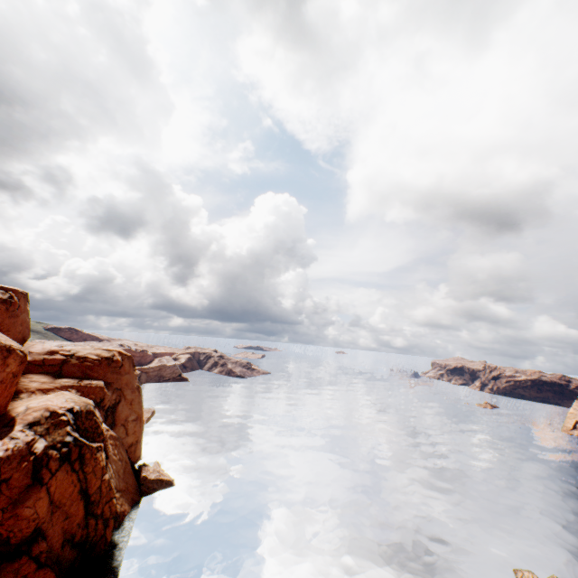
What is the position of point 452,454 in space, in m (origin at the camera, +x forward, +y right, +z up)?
(67.81, 38.25, -38.89)

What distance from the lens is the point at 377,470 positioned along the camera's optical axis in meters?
56.4

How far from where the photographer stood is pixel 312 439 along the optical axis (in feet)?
230

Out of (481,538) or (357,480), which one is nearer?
(481,538)

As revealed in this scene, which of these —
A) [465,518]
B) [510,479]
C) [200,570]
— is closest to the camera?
[200,570]

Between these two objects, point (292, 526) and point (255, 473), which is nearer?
point (292, 526)

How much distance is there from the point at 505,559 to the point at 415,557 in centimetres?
1160

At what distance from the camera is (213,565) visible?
1232 inches

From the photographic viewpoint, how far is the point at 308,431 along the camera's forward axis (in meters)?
75.5

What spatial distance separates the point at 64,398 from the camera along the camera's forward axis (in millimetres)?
33219

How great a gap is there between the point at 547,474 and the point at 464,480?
71.8 ft

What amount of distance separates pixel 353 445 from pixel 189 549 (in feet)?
147

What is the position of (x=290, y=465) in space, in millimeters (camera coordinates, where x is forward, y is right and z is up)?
(55750, 261, -34060)

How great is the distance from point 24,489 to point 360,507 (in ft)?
138

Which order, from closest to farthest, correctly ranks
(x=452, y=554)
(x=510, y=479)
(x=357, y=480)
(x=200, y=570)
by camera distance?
(x=200, y=570) → (x=452, y=554) → (x=357, y=480) → (x=510, y=479)

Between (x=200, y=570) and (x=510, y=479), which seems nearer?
(x=200, y=570)

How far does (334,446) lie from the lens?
66.8 meters

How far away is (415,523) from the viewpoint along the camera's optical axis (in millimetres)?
41375

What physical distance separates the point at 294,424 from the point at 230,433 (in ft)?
62.0

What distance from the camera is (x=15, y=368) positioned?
30.2 meters

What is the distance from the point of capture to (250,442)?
6531 centimetres

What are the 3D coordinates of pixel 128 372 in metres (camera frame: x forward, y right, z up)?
(54.28, -30.11, -15.69)

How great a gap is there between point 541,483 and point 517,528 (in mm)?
22370
